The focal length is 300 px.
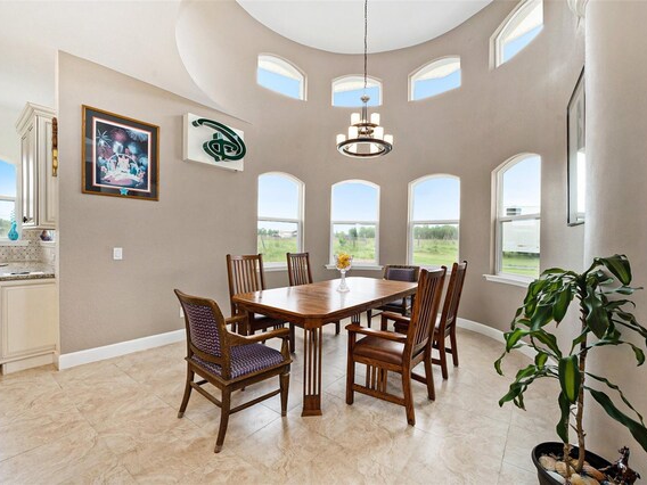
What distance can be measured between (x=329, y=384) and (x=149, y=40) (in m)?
3.42

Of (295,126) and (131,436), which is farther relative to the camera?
(295,126)

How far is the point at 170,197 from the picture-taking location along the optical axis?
146 inches

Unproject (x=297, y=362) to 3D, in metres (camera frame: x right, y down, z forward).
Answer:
(-0.25, 1.22, 3.09)

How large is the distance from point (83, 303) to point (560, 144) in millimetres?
4981

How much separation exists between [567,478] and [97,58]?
4.63 m

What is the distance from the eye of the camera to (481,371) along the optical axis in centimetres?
286

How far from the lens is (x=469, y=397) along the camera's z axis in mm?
2389

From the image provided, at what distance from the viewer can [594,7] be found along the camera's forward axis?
1511mm

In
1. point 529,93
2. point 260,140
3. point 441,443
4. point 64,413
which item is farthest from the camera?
point 260,140

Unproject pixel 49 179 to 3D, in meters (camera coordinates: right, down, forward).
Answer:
(-2.76, -0.64, 3.17)

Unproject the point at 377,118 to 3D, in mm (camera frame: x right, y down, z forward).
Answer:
(605, -1367, 3319)

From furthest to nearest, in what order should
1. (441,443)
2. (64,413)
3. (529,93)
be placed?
(529,93) > (64,413) > (441,443)

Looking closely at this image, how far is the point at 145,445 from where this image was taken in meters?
1.88

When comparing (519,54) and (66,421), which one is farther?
(519,54)

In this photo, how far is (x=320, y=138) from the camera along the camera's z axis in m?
5.16

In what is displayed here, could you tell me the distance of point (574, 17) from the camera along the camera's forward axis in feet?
8.61

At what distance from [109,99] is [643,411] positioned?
4725mm

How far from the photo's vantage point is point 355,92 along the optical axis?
17.5 ft

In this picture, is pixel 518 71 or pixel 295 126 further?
pixel 295 126

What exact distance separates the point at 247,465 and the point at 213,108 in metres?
3.93

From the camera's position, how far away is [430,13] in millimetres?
4210

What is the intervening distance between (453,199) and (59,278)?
4905mm
